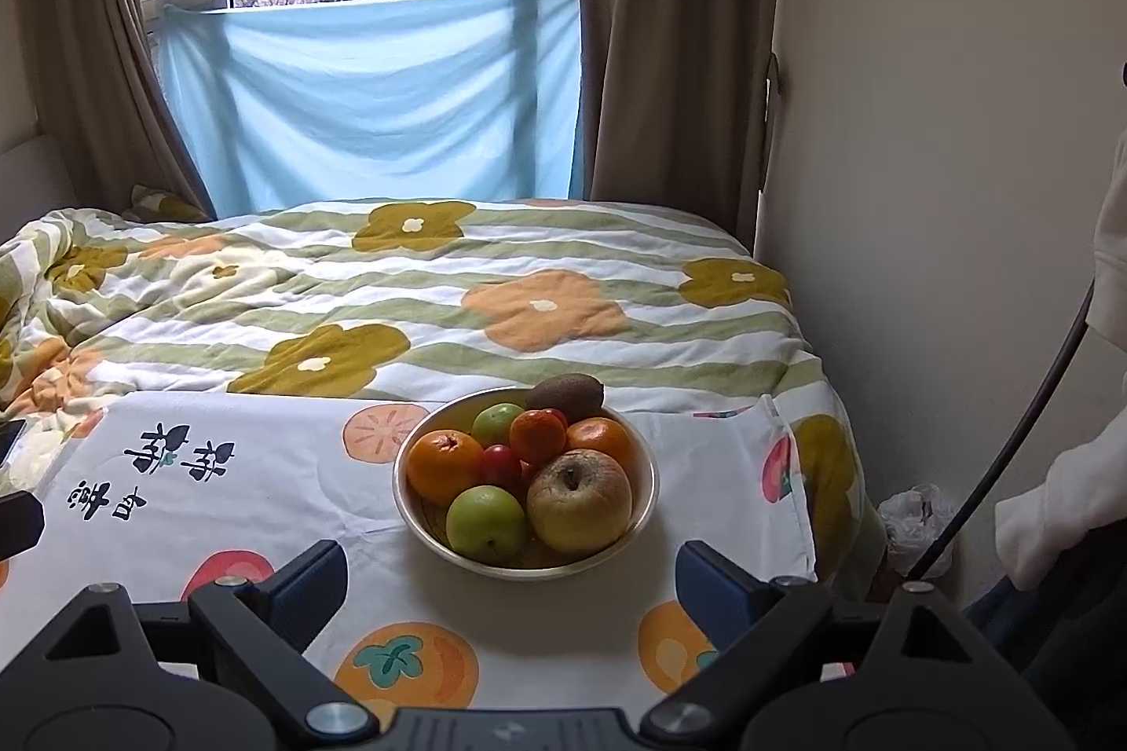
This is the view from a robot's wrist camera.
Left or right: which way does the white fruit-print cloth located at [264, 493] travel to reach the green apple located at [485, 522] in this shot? right
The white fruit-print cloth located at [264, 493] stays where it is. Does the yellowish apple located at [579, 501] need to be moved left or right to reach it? left
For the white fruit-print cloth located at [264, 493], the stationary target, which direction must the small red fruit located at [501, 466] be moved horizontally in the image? left
